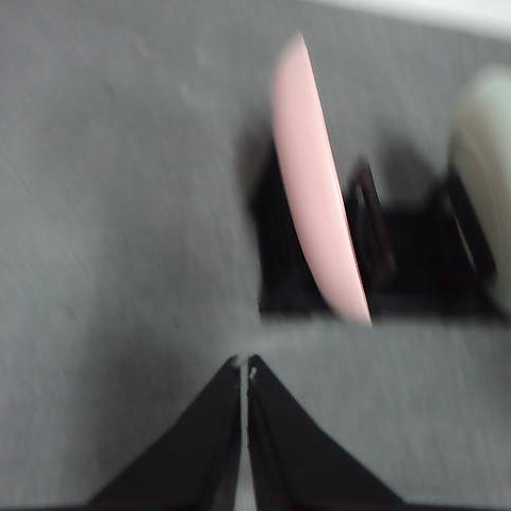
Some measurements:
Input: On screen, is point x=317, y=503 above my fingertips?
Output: no
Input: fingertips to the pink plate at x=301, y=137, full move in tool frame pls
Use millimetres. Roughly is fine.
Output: 30 right, then 39 up, then 163 forward
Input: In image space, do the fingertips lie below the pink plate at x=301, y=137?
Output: yes
